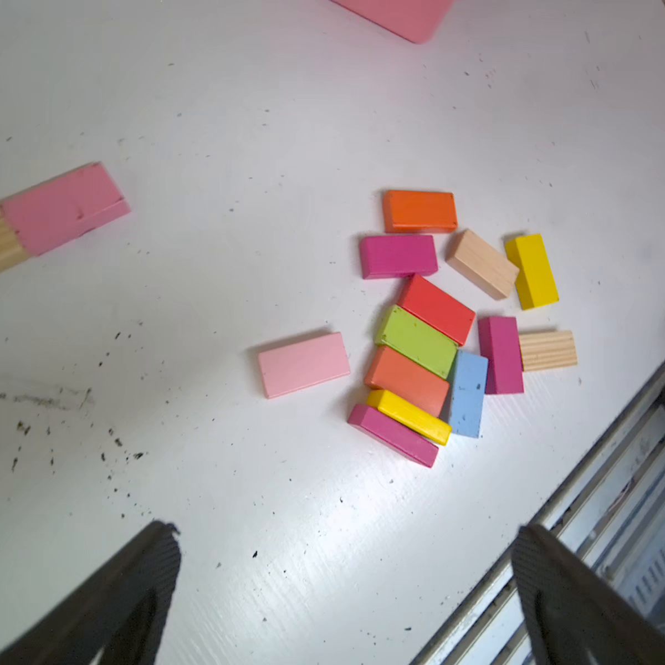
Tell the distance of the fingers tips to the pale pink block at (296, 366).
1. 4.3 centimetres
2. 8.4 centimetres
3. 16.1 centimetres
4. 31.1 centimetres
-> 3.
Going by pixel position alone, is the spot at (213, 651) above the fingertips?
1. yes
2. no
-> 2.
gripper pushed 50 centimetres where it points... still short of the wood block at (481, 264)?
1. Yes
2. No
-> 2.
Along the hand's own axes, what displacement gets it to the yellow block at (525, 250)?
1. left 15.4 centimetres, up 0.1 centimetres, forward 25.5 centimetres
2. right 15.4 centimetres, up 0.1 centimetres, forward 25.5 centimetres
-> 2.
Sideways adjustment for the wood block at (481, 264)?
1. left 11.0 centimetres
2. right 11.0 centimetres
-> 2.
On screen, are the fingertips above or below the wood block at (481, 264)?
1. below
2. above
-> 1.
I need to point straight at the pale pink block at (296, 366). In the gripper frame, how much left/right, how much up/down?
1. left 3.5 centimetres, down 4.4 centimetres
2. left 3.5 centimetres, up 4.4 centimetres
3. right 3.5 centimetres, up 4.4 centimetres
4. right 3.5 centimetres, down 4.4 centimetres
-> 1.
